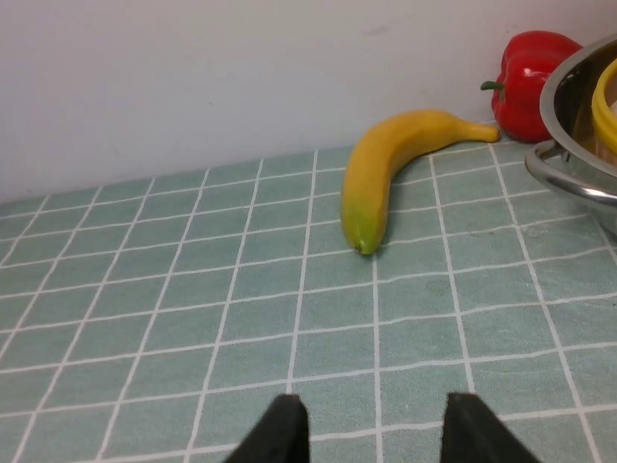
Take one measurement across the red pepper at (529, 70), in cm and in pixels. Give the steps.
Physical size ≈ 7.8 cm
Edges: (508, 134), (543, 30)
Apparent size = sqrt((543 - 508)^2 + (134 - 30)^2) = 110 px
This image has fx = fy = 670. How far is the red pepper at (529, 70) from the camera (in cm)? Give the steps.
Depth = focal length * physical size / apparent size = 670 * 7.8 / 110 = 47.5 cm
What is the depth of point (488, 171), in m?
0.487
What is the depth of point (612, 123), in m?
0.365
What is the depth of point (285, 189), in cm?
51.3
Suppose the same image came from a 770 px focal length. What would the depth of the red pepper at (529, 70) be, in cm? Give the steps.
Depth = focal length * physical size / apparent size = 770 * 7.8 / 110 = 54.6 cm
